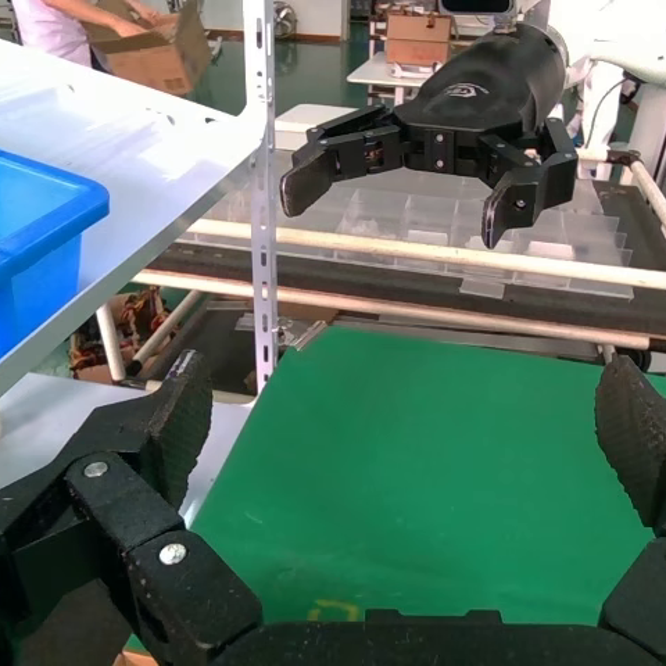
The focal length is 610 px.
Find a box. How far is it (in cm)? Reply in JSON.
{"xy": [419, 31], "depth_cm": 316.3}
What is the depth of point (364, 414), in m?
0.677
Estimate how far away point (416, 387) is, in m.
0.719
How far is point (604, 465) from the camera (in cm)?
63.2
